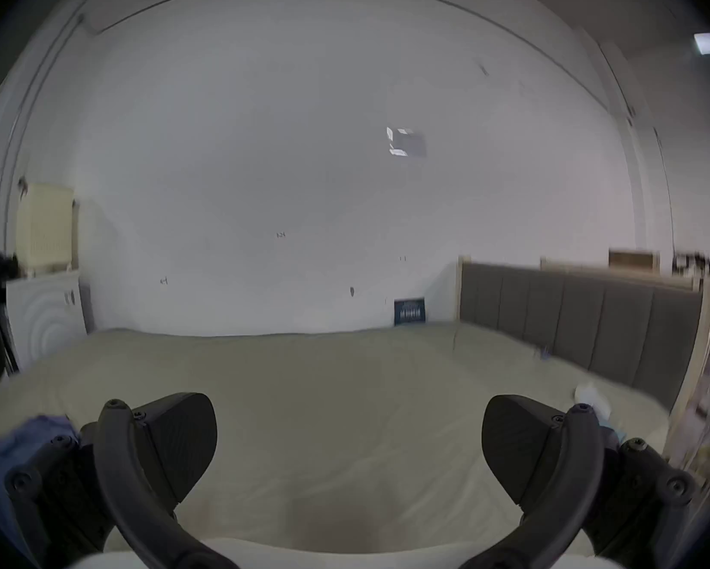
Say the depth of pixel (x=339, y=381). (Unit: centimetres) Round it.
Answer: Maybe 67 centimetres.
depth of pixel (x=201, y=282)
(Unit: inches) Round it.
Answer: Maybe 41 inches.
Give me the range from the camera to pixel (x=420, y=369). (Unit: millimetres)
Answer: Maybe 719 millimetres.
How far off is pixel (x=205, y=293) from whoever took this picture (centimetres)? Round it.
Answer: The camera is 105 centimetres from pixel (x=205, y=293).
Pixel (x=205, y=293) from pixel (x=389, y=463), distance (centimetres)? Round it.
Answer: Straight line: 108 centimetres.
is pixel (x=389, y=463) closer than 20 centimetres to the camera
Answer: No
